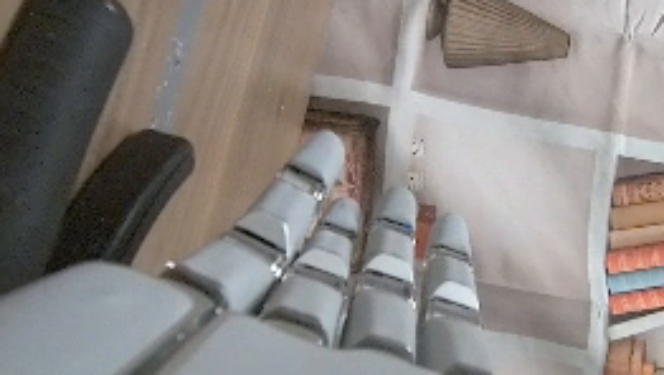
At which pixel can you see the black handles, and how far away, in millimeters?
[16, 155], 153 millimeters

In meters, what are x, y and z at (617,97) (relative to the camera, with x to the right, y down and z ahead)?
(0.265, -0.078, 0.483)

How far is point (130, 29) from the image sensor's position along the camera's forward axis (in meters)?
0.17

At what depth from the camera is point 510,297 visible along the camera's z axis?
47.6 centimetres

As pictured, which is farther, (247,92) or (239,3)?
(247,92)

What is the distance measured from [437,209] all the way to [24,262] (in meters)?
0.38

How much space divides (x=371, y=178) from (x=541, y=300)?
0.18 meters

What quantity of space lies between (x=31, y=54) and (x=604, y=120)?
0.46 m

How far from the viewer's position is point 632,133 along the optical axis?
0.48 metres

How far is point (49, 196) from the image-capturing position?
156 mm

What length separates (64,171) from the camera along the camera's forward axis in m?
0.16

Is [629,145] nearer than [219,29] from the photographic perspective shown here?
No

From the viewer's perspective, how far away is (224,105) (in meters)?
0.32

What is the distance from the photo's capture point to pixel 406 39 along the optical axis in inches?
20.03

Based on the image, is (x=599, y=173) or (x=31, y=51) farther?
(x=599, y=173)

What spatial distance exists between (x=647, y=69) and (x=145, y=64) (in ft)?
1.45

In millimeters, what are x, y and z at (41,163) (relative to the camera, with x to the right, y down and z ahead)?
(-66, -5, 154)

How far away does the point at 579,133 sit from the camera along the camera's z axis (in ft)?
1.59
